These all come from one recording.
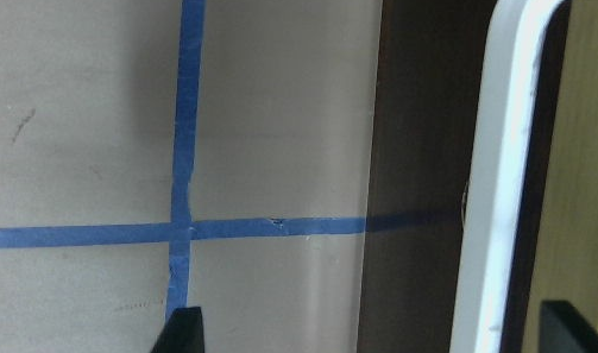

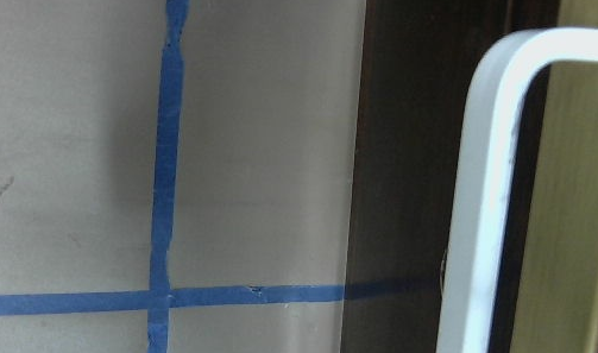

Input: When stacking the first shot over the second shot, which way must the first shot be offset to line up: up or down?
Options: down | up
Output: down
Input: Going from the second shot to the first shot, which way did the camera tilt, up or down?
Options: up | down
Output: down
